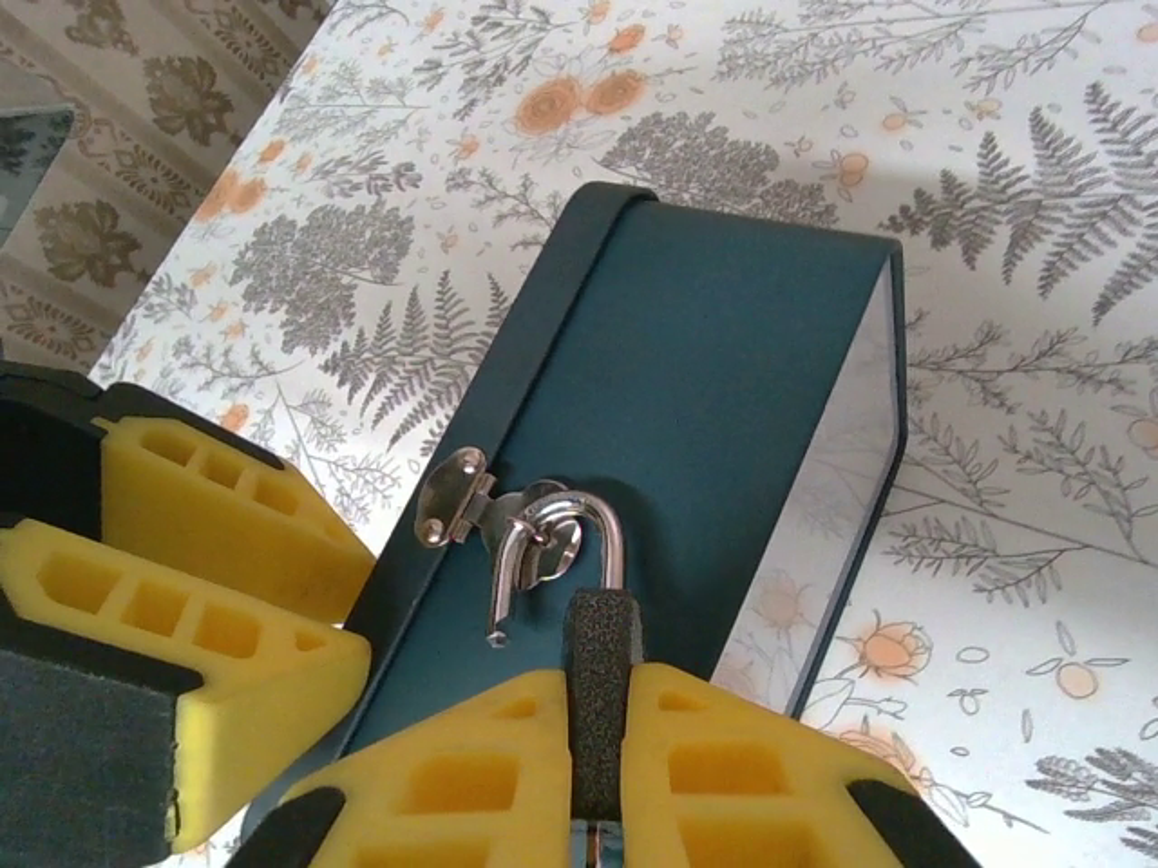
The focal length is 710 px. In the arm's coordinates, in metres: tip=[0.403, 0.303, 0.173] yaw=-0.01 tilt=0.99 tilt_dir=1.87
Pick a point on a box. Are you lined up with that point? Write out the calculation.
Box: pixel (690, 362)
Where the gripper would land if lowered straight down: (802, 755)
Error right in the image ≈ 0.010 m (measured in the arm's xy plane; from this camera angle, the point appears left of the landing spot)
Error up in the image ≈ 0.065 m
Image right, in the arm's axes = (cos(yaw), sin(yaw)) = (cos(-0.01), sin(-0.01)) = (1.000, -0.010)
Image up, in the arm's axes = (-sin(yaw), cos(yaw)) = (0.010, 1.000)
Move = error right · image right + error up · image up = 0.010 · (1.000, -0.010) + 0.065 · (0.010, 1.000) = (0.011, 0.065) m
New position = tip + move = (0.403, 0.303) + (0.011, 0.065) = (0.414, 0.368) m
Distance to move = √(0.011² + 0.065²) = 0.066 m
Lined up (within 0.02 m)? 0.066 ≥ 0.02, so no
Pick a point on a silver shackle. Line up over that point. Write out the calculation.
Silver shackle: pixel (529, 528)
Where the gripper would land if lowered straight down: (802, 755)
Error right in the image ≈ -0.021 m
Error up in the image ≈ 0.034 m
Image right, in the arm's axes = (cos(yaw), sin(yaw)) = (cos(-0.01), sin(-0.01)) = (1.000, -0.010)
Image up, in the arm's axes = (-sin(yaw), cos(yaw)) = (0.010, 1.000)
Move = error right · image right + error up · image up = -0.021 · (1.000, -0.010) + 0.034 · (0.010, 1.000) = (-0.021, 0.034) m
New position = tip + move = (0.403, 0.303) + (-0.021, 0.034) = (0.382, 0.337) m
Distance to move = √((-0.021)² + 0.034²) = 0.040 m
Lined up to begin with (within 0.02 m)? 0.040 ≥ 0.02, so no
